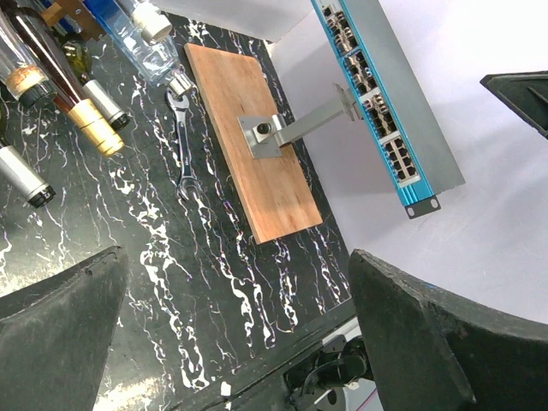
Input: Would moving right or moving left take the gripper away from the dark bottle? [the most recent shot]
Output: right
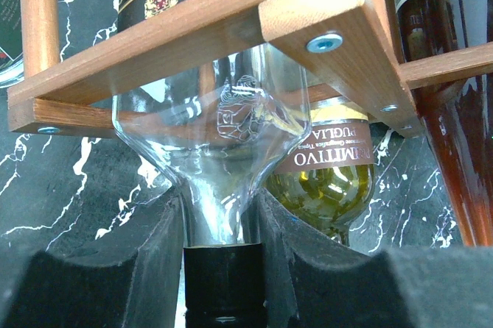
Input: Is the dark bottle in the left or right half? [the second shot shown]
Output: right
